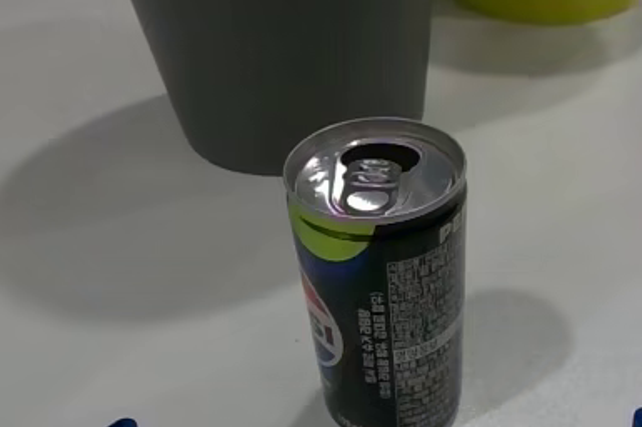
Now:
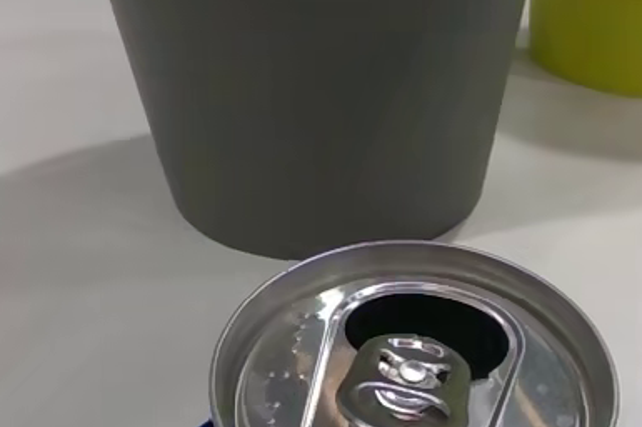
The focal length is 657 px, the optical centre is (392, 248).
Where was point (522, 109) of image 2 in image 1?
[451, 43]
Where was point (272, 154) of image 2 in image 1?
[265, 93]
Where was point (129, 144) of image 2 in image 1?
[139, 108]
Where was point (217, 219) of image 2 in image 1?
[227, 149]
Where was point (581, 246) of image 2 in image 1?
[498, 139]
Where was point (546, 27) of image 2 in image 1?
out of view
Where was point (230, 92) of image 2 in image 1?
[230, 50]
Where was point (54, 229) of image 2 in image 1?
[101, 173]
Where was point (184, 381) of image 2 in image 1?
[226, 256]
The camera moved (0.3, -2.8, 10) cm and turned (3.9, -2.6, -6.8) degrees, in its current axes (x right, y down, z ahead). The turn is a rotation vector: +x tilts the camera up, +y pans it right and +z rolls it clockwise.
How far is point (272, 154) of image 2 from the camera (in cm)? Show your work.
In image 1: (265, 93)
Lens distortion: small
Corrected for the turn = (265, 93) rotated by (-3.9, 2.6, 6.8) degrees = (313, 129)
Disparity in x = 313 - 272 = 41 px
Pixels from centre = 313 - 392 = -79 px
Depth = (focal length * move right - pixels from centre * move ahead) / disparity = (657 * 0.3 - (-79) * 10) / 41 = (197.1 - (-790)) / 41 = 987.1 / 41 = 24.1 cm
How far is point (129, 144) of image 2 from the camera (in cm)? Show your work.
In image 1: (139, 108)
Lens distortion: small
Corrected for the turn = (139, 108) rotated by (-3.9, 2.6, 6.8) degrees = (191, 130)
Disparity in x = 191 - 129 = 62 px
Pixels from centre = 191 - 392 = -201 px
Depth = (focal length * move right - pixels from centre * move ahead) / disparity = (657 * 0.3 - (-201) * 10) / 62 = (197.1 - (-2010)) / 62 = 2207.1 / 62 = 35.6 cm
